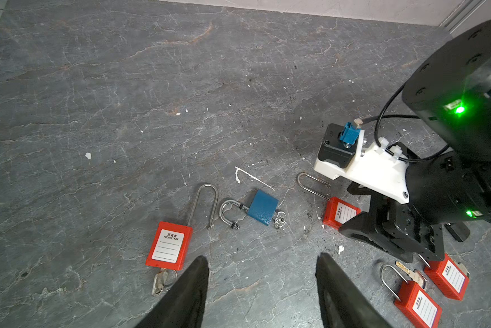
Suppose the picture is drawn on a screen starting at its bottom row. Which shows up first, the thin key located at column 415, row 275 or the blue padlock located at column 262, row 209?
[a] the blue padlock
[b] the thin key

[b]

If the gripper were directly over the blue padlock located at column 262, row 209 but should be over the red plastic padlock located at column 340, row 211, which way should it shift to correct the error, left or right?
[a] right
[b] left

[a]

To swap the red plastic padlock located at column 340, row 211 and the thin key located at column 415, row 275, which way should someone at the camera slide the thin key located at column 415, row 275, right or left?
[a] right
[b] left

[b]

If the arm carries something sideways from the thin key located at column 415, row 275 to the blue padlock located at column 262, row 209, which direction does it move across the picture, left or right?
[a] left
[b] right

[a]

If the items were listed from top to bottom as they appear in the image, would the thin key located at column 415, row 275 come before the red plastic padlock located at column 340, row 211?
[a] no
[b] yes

[a]

